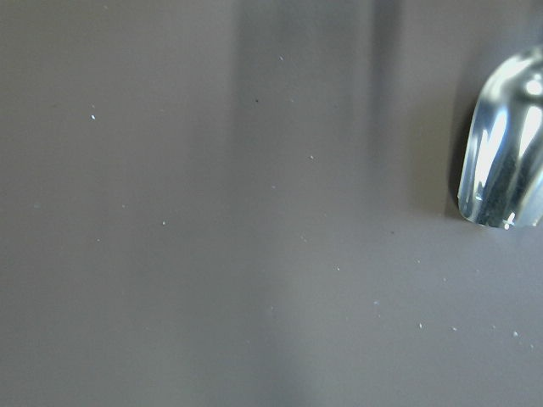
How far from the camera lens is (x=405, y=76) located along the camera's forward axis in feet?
1.127

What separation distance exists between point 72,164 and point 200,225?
0.421 ft

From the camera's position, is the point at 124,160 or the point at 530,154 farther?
the point at 124,160

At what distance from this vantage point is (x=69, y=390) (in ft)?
1.137

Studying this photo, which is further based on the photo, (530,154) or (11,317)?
(11,317)

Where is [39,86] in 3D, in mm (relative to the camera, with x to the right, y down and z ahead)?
(-212, -105, 356)

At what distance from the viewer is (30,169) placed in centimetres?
35.4

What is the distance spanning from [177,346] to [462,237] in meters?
0.265

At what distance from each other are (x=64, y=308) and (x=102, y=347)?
48 millimetres

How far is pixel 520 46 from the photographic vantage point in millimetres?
340

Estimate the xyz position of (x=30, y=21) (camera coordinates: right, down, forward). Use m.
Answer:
(-0.222, -0.166, 0.358)

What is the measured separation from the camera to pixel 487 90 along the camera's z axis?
1.030 feet

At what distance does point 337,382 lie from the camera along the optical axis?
1.110 feet

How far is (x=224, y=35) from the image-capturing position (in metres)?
0.351

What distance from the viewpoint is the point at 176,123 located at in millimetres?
350

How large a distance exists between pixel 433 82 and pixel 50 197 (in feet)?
1.165

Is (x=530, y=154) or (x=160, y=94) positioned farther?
(x=160, y=94)

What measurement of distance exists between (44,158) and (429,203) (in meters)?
0.345

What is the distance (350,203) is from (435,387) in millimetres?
173

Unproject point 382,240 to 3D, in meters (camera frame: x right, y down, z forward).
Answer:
(0.095, 0.033, 0.341)

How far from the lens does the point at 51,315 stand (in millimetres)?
349
